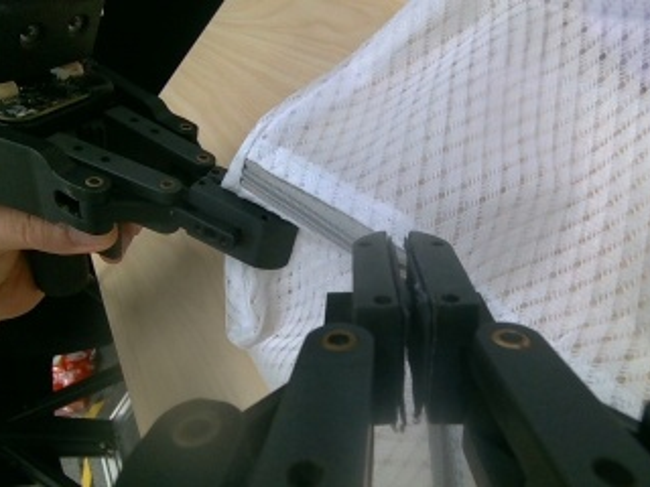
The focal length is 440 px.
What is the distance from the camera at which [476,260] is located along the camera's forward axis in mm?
150

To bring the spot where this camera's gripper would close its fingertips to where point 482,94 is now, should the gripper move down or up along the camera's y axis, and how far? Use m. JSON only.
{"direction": "up", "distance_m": 0.064}

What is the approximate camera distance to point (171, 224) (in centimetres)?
14.4

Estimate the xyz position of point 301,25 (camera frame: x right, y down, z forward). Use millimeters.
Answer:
(-15, -143, 290)

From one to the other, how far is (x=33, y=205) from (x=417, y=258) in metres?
0.118

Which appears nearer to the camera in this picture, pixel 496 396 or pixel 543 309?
pixel 496 396

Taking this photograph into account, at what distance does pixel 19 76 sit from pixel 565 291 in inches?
6.88

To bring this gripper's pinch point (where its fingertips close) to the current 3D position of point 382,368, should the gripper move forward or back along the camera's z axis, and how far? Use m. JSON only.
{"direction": "back", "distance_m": 0.034}

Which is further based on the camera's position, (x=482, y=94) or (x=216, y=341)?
(x=216, y=341)

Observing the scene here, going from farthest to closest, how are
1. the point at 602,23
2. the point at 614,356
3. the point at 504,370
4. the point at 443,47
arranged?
the point at 443,47, the point at 602,23, the point at 614,356, the point at 504,370

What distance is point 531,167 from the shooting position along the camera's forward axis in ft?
0.485

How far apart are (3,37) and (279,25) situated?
219 mm

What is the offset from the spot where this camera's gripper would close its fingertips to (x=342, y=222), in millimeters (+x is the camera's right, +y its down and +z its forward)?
(-12, -15, 19)

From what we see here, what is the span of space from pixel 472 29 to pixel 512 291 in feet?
0.339

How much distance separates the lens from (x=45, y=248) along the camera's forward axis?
0.509 ft

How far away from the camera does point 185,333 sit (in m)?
0.260

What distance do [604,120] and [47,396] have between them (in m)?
1.783

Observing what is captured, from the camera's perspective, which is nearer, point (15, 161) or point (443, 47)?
point (15, 161)

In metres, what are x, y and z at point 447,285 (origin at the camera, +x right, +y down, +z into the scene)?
(0.023, 0.008, 0.080)

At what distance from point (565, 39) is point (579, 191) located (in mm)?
57

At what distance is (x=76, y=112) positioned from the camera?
0.146 meters

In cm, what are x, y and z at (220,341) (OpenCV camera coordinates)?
(-5.5, 5.2, 23.7)

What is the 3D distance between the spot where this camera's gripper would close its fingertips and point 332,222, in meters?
0.029

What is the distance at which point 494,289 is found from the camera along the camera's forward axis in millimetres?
144

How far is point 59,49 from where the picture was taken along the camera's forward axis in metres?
0.141

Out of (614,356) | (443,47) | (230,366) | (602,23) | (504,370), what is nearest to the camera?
(504,370)

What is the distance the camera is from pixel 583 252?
0.427 ft
